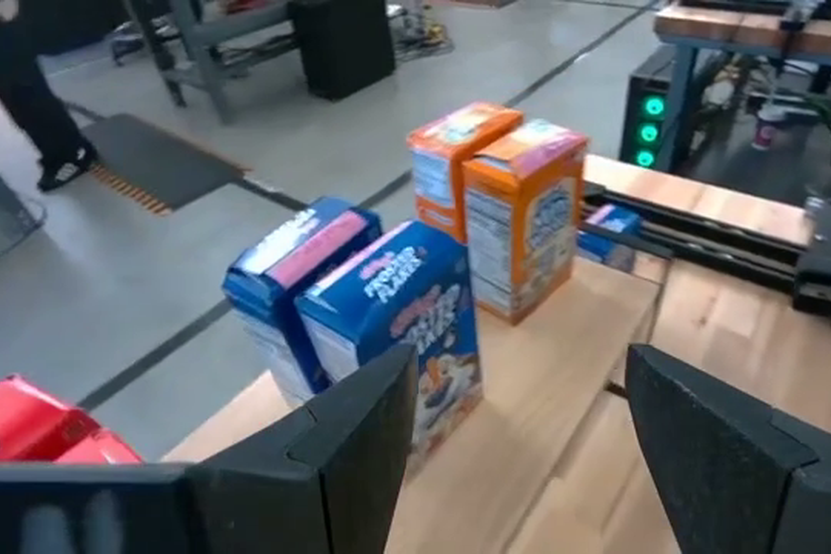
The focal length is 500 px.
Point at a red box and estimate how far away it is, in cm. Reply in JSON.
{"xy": [37, 425], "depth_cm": 17.4}
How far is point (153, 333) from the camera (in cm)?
178.7
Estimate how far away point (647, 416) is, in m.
0.10
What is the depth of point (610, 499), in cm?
40.9
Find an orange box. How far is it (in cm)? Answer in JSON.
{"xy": [522, 197], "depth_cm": 28.6}
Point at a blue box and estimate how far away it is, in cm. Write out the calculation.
Position in the image: (331, 230)
Edge pixels: (265, 361), (323, 197)
Size in the image = √((323 − 265)² + (361 − 197)²) = 174 px
True size ≈ 9.1 cm
Distance = focal length × true size / size in the image = 500 × 9.1 / 174 = 26.1 cm
